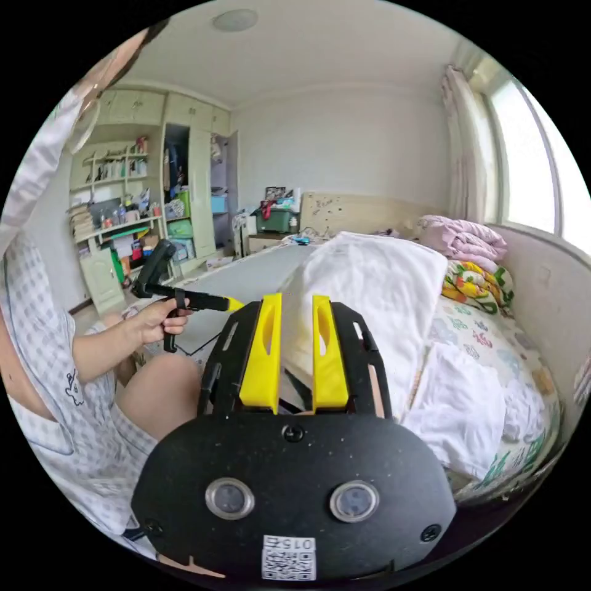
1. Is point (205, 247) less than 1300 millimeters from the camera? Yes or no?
no
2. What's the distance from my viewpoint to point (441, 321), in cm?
around 66.7 centimeters
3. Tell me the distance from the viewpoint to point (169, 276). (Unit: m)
around 2.571 meters
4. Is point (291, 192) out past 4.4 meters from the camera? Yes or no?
no
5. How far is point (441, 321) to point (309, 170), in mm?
around 3069 millimeters
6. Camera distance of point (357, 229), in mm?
around 2551 millimeters
